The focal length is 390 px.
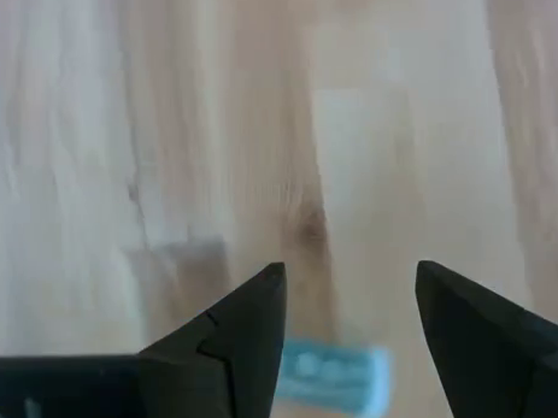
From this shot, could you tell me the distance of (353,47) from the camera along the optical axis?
0.170m

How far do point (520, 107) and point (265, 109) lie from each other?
115mm

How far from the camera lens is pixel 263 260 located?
16.4 cm

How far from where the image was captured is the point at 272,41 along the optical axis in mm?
170

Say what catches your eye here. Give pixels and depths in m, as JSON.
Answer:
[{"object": "small teal bottle", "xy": [334, 377], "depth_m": 0.160}]

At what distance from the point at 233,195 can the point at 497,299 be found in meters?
0.113

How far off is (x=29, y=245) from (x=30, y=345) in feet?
0.130

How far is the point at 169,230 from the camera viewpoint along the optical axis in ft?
0.543

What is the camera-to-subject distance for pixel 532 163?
0.166 meters

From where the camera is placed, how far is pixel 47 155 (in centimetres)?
16.8

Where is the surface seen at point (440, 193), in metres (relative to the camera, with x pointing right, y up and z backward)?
(0.071, 0.007, -0.165)

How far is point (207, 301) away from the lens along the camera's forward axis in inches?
6.44

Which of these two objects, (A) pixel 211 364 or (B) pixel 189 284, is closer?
(A) pixel 211 364

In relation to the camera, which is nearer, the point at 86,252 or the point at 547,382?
the point at 547,382

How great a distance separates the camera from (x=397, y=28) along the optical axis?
6.71 inches

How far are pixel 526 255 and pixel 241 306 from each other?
0.145m

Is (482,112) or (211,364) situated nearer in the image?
(211,364)

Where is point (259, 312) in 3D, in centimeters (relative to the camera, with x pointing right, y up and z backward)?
(-0.4, -2.0, -7.6)
